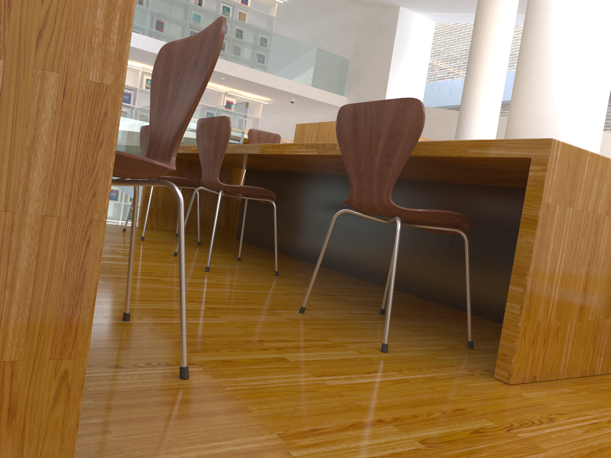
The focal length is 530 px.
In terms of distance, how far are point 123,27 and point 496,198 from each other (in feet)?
6.39

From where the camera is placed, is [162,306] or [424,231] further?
[424,231]

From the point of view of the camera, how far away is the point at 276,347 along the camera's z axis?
131cm

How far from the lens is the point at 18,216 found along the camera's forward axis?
52 cm

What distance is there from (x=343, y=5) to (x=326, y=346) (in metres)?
10.2

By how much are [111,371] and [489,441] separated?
0.69m

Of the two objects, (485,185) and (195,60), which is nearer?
(195,60)

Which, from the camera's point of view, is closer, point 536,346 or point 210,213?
point 536,346

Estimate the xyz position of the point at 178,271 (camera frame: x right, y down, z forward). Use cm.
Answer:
(-53, 18, 221)

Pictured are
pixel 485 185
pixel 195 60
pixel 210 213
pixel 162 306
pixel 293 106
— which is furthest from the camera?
pixel 293 106

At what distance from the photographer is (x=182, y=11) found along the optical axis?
28.2ft

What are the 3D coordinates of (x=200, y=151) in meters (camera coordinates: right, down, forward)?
(-0.51, -0.38, 2.57)

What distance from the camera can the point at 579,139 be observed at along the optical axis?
236 cm

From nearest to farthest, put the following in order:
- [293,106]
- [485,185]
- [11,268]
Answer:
[11,268] → [485,185] → [293,106]

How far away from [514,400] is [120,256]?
179 cm

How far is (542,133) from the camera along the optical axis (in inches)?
94.5

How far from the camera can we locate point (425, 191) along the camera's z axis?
2564 millimetres

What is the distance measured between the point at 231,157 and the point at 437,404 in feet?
7.11

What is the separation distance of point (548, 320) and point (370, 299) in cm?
97

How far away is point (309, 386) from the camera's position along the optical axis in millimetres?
1068

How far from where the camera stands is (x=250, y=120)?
14.1 metres

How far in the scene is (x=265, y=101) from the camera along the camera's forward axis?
10650mm

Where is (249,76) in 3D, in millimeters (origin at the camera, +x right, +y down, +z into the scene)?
(-976, -2666, 9254)
